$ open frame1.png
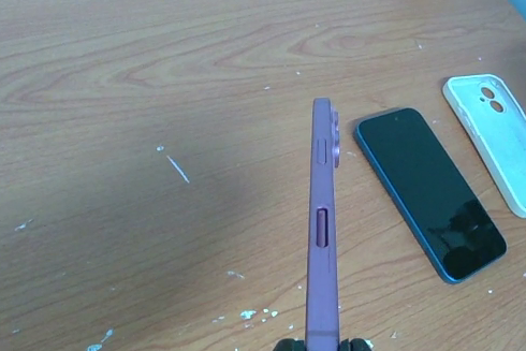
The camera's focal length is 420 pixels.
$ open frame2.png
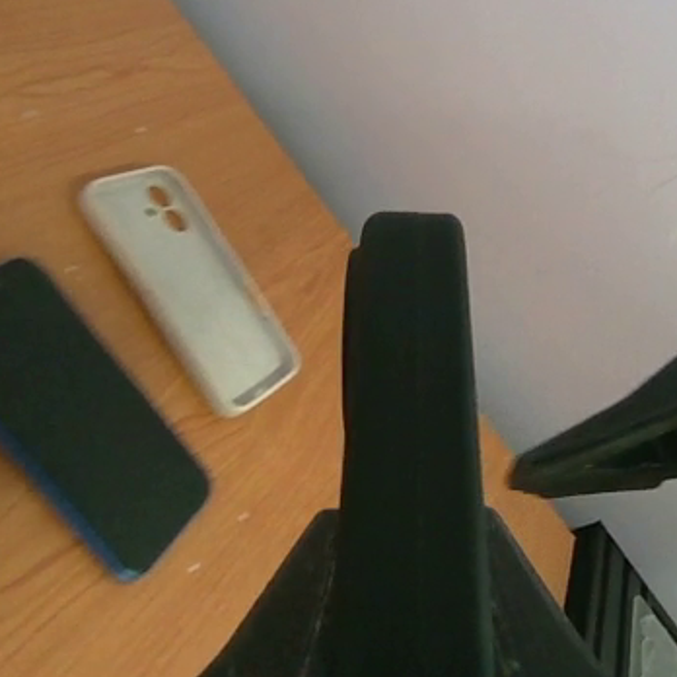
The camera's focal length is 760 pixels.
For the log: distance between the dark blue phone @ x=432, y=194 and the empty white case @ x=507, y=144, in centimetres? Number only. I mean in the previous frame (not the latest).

12.5

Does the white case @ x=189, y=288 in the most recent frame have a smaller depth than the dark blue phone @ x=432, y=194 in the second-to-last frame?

No

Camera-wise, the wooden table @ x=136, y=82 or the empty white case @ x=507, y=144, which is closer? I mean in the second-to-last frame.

wooden table

